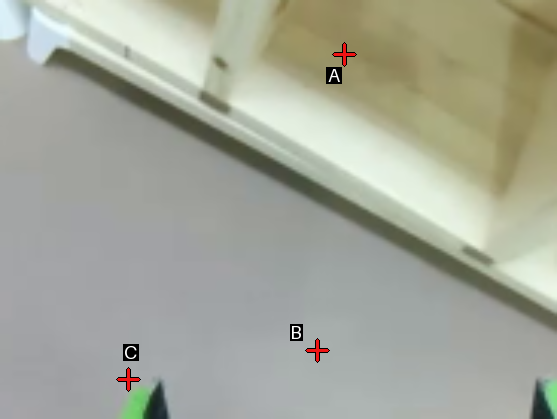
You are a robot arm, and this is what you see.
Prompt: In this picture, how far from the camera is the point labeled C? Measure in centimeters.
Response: approx. 39.1 centimetres

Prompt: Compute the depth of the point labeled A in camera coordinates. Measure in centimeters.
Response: approx. 41.3 centimetres

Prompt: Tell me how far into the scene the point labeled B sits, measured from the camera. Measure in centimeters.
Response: approx. 42.1 centimetres

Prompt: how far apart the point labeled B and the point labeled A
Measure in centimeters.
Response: approx. 19.3 centimetres

